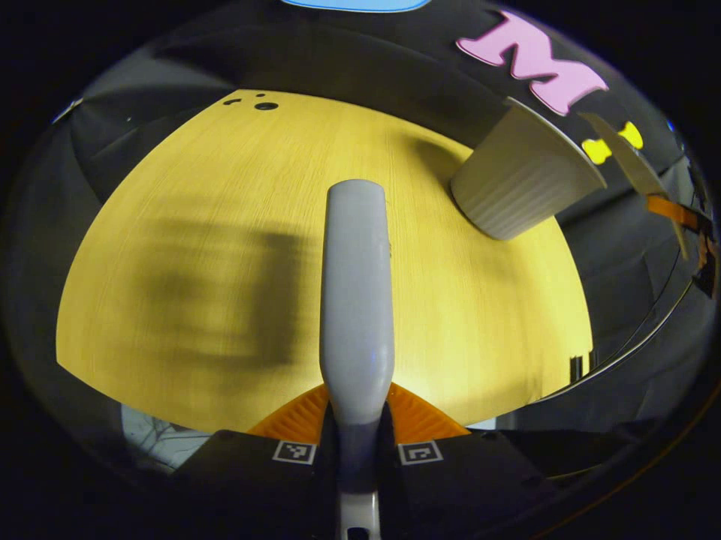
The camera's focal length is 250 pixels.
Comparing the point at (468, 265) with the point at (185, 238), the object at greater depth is the point at (468, 265).
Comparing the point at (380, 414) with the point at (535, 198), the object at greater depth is the point at (535, 198).
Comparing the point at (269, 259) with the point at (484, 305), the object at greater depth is the point at (484, 305).
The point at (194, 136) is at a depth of 27 cm.
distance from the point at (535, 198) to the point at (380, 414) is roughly 36 cm
